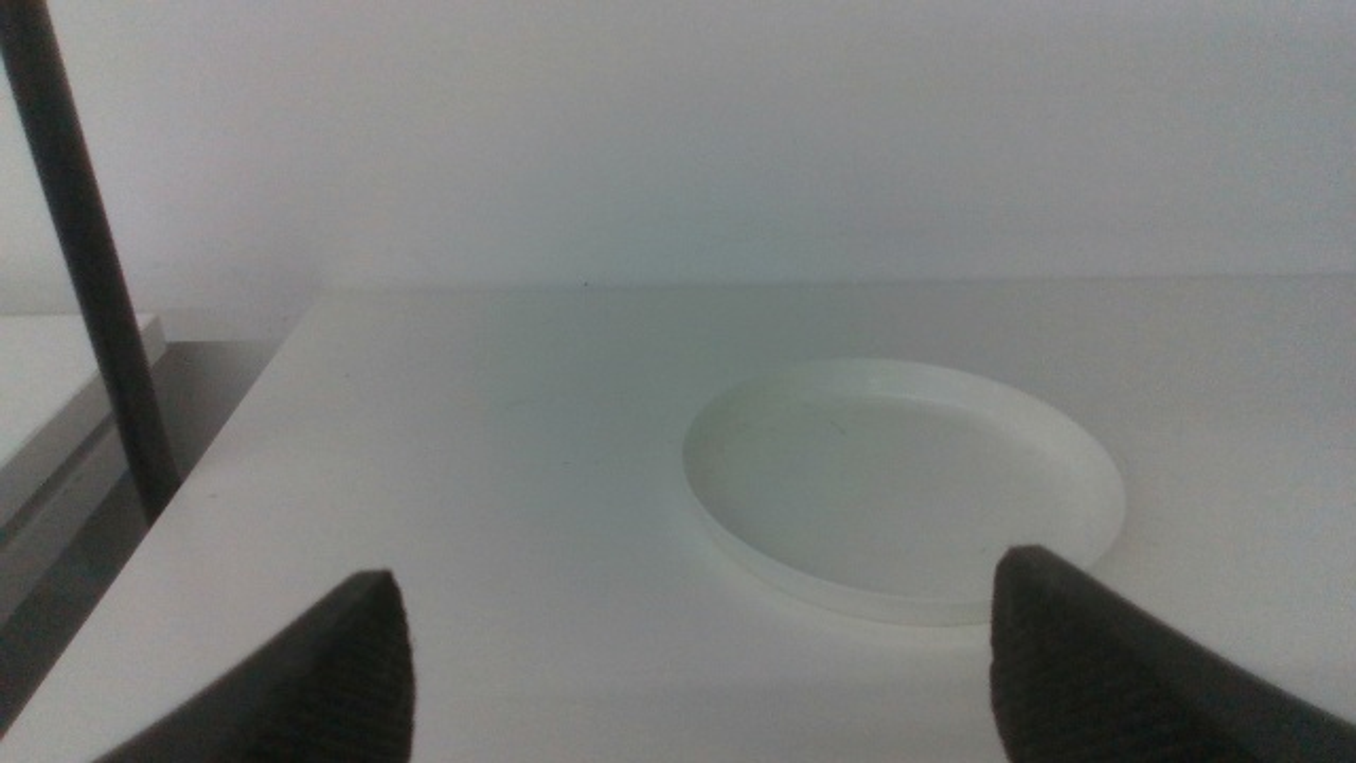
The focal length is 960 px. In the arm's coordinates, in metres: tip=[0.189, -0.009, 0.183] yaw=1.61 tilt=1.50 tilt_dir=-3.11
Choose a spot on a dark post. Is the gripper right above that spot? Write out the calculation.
Dark post: pixel (34, 66)
Where the gripper would land: below the image
Error right in the image ≈ -0.239 m
Error up in the image ≈ 0.282 m
Image right, in the arm's axes = (cos(yaw), sin(yaw)) = (cos(1.61), sin(1.61)) = (-0.039, 0.999)
Image up, in the arm's axes = (-sin(yaw), cos(yaw)) = (-0.999, -0.039)
Move = error right × image right + error up × image up = -0.239 × (-0.039, 0.999) + 0.282 × (-0.999, -0.039) = (-0.272, -0.250) m
Target = tip + move = (0.189, -0.009) + (-0.272, -0.250) = (-0.083, -0.259) m
Distance to move = √((-0.272)² + (-0.250)²) = 0.369 m
Lined up (within 0.02 m)? 0.369 ≥ 0.02, so no
